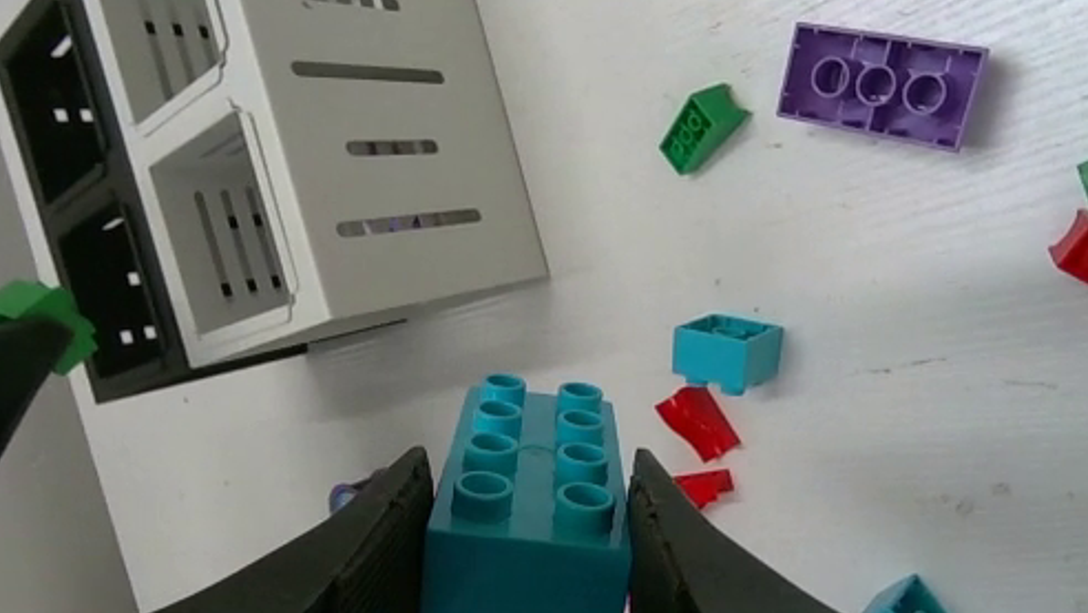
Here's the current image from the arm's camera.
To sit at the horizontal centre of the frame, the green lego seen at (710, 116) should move left.
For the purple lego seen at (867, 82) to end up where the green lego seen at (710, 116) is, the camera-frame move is 4.6 cm left, 0.0 cm down and 3.7 cm forward.
